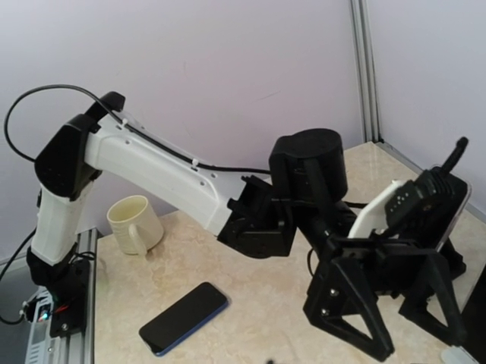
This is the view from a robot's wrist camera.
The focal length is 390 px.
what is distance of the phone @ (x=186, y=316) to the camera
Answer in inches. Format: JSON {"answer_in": 23.7}
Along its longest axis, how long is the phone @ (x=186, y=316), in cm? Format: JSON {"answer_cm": 14.5}
